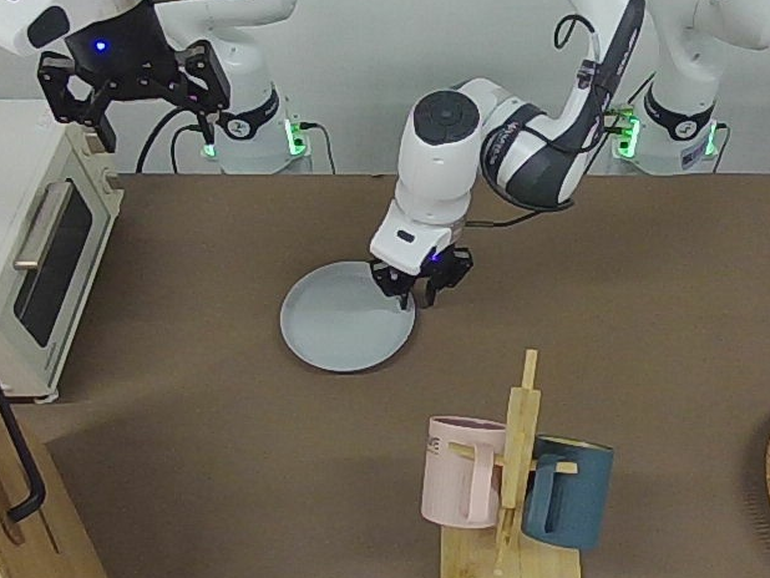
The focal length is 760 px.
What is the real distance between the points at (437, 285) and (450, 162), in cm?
28.0
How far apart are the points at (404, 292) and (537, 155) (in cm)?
30.0
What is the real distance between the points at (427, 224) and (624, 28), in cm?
30.2
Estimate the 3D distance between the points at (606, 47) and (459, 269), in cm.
34.8
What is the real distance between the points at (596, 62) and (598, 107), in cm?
4.7
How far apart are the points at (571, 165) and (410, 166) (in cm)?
17.8
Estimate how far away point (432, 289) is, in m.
1.055
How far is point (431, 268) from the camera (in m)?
0.961
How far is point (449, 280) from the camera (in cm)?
104.6
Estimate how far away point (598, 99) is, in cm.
83.2
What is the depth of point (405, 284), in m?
1.018
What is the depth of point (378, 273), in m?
0.988
